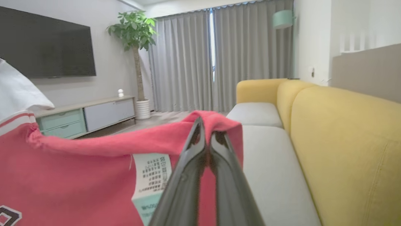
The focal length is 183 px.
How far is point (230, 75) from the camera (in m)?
3.58
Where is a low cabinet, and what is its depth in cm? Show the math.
Pixel: (87, 118)
Endpoints: (84, 104), (89, 132)
Size in the image = sqrt((89 - 84)^2 + (132 - 104)^2) = 28 px
Real size ≈ 36.9 cm
Depth = focal length * real size / size in the image = 183 * 36.9 / 28 = 241.2 cm
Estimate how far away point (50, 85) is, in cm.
213.7
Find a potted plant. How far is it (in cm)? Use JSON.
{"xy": [135, 32], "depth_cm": 310.1}
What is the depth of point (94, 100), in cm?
271.7
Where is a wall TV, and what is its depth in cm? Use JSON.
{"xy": [36, 44], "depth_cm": 194.5}
